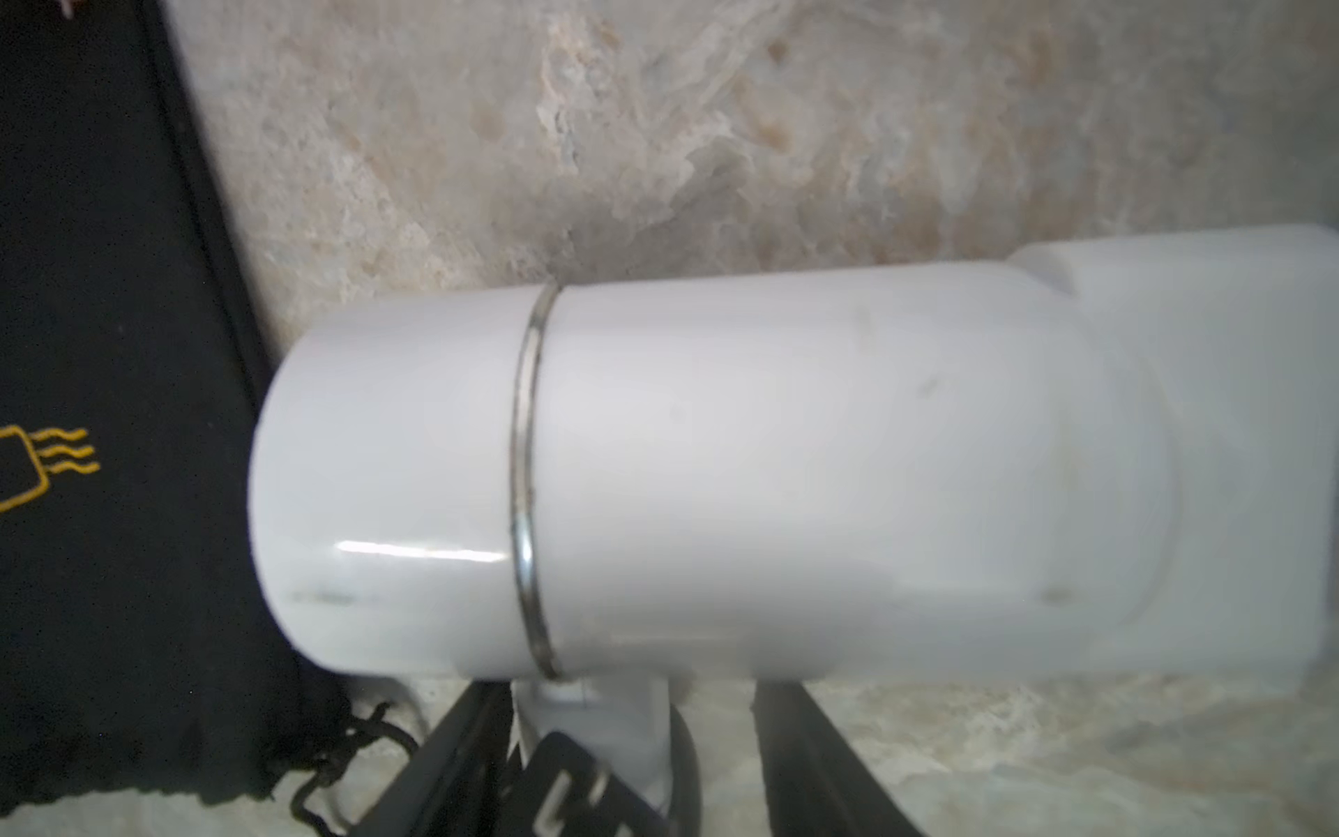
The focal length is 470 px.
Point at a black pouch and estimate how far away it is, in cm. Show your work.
Position in the image: (160, 690)
Opposite edges: (174, 60), (174, 791)
Apparent size = 791 - 60 = 731 px
Real size ~ 18.9 cm
Distance = focal length * real size / apparent size = 470 * 18.9 / 731 = 12.2 cm
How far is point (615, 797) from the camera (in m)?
0.072
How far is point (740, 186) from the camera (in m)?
0.108
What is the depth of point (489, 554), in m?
0.064
